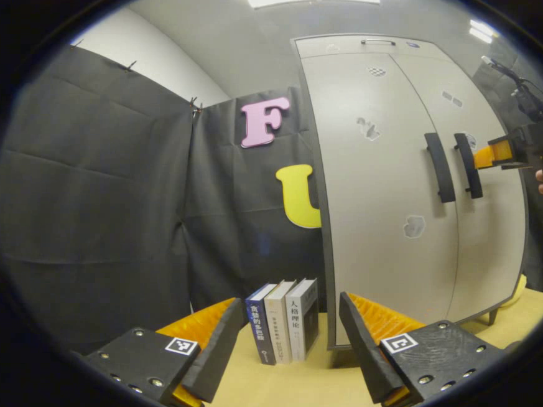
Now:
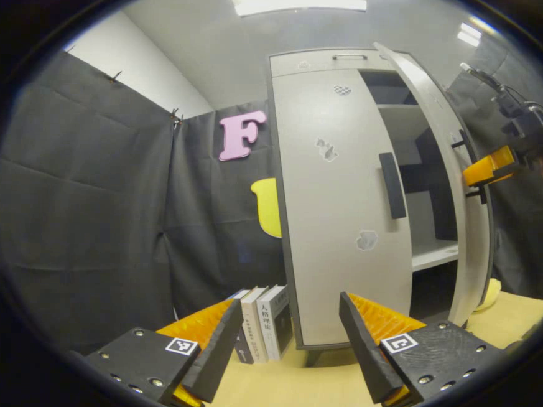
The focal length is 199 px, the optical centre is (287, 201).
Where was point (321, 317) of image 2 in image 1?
hidden
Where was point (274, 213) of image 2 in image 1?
[303, 200]
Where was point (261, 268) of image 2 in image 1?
[285, 260]
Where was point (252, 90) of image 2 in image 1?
[271, 79]
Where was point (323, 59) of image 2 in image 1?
[351, 43]
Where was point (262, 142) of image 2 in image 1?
[287, 128]
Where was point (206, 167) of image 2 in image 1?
[227, 155]
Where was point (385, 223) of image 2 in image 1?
[433, 208]
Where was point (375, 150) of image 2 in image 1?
[419, 130]
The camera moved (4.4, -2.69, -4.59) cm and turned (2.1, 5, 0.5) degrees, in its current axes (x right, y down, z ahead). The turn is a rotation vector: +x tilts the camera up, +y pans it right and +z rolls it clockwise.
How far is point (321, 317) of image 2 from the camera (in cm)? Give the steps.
Match in image 1: hidden, so can't triangulate
Estimated depth ≈ 37.1 cm
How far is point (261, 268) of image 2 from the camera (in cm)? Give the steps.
Match in image 1: (285, 260)
Lens distortion: too large to triangulate
Estimated depth ≈ 89.1 cm
